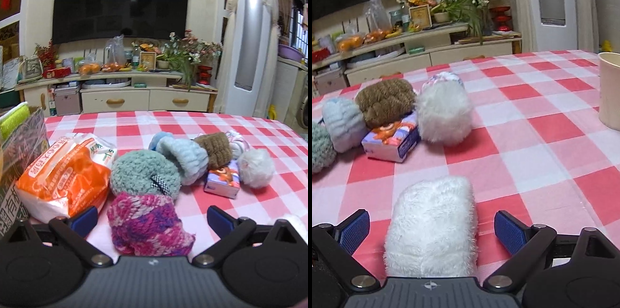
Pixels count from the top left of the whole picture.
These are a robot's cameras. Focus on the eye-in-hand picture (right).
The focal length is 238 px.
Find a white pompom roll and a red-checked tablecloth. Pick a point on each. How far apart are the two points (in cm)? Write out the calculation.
White pompom roll: at (444, 115), depth ≈ 21.0 cm
Red-checked tablecloth: at (571, 152), depth ≈ 20.1 cm
Difference in the image plane ≈ 12.8 cm
Depth difference = 21.0 - 20.1 = 0.9 cm
Total distance = √(difference in the image plane² + depth difference²) = √(12.8² + 0.9²) = 12.8 cm
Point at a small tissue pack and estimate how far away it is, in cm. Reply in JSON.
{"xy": [394, 142], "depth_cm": 22.7}
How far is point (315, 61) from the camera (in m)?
1.203
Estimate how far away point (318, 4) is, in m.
1.171
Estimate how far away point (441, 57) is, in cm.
123.3
